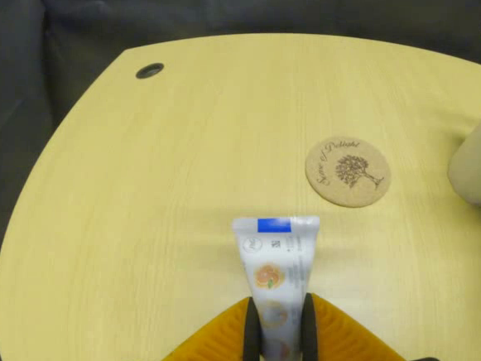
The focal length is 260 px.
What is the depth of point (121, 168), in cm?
29.7
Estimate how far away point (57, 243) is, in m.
0.234
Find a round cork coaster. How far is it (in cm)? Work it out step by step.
Position in the image: (348, 170)
Edges: (306, 157), (388, 185)
Apparent span = √((388 − 306)² + (185 − 157)²) = 87 px
Real span ≈ 10.1 cm
Distance = focal length × real span / apparent span = 260 × 10.1 / 87 = 30.2 cm
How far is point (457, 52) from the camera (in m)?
0.540
